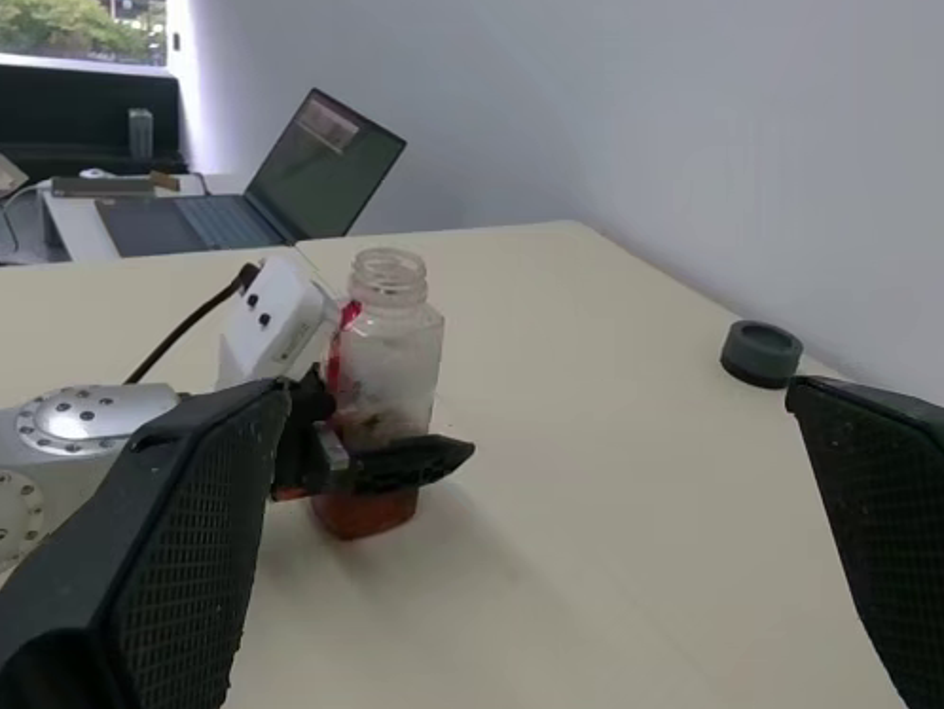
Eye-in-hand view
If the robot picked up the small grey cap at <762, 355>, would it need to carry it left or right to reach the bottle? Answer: Left
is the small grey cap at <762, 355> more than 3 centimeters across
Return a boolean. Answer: True
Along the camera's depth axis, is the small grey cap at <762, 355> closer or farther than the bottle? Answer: Farther
